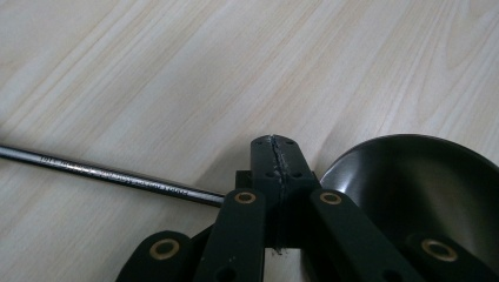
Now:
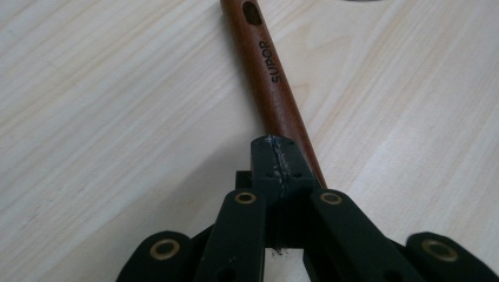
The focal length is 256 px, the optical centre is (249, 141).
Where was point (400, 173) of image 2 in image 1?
[237, 37]
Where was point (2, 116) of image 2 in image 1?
out of view
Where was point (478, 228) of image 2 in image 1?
[315, 85]
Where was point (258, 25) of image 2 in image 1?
out of view
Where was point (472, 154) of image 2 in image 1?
[314, 21]
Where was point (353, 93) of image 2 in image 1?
out of view
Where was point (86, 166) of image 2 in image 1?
out of view
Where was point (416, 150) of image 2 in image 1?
[255, 18]
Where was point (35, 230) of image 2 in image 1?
out of view
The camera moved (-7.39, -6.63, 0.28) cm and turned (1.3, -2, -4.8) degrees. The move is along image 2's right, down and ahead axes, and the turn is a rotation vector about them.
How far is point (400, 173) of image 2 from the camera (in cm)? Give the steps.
Match in image 1: (237, 37)
Lens distortion: small
Corrected for the turn = (237, 37) rotated by (-1.3, 2, 4.8) degrees = (254, 43)
Disparity in x = 254 − 400 = -146 px
Pixels from centre = 254 − 249 = 5 px
Depth = (focal length × move right − pixels from centre × move ahead) / disparity = (256 × (-7.39) − 5 × 0.28) / (-146) = (-1891.84 − 1.4) / (-146) = -1893.24 / (-146) = 13.0 cm
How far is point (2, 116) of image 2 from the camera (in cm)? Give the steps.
Match in image 1: out of view, so can't triangulate
Depth ≈ 11.3 cm
